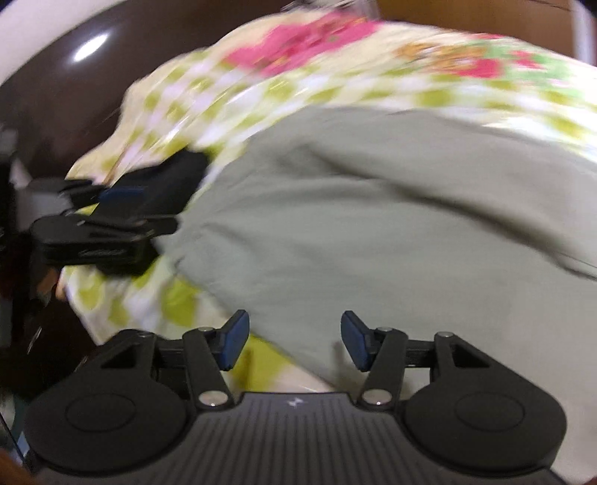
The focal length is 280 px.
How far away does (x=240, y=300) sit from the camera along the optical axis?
0.763 feet

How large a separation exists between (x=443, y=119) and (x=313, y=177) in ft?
0.672

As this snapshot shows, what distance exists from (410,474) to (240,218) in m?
0.290

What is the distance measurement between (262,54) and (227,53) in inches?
4.70

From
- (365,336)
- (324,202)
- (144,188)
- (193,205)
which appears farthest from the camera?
(144,188)

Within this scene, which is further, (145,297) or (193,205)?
(193,205)

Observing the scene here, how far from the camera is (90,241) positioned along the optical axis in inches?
4.71

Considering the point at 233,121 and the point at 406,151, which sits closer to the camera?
the point at 406,151

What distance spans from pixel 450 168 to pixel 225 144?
393mm

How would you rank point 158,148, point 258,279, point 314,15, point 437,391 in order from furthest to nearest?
point 314,15 > point 158,148 > point 258,279 > point 437,391

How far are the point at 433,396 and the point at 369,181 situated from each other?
0.239 m

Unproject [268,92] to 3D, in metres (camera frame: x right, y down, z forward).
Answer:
(-0.056, -0.354, 0.542)

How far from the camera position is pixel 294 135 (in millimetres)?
371

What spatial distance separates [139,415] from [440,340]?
9.1 centimetres

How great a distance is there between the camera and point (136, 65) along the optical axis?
0.702 meters

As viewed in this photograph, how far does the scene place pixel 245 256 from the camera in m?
0.264

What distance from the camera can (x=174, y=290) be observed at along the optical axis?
0.276 metres

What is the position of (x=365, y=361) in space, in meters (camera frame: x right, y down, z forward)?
(0.025, 0.038, 0.092)

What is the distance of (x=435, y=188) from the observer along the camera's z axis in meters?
0.226

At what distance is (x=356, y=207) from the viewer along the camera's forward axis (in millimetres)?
256

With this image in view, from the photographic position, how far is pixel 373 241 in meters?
0.227

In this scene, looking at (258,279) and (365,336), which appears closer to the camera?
(365,336)

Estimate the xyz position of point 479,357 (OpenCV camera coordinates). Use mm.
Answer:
(58, 32, 69)
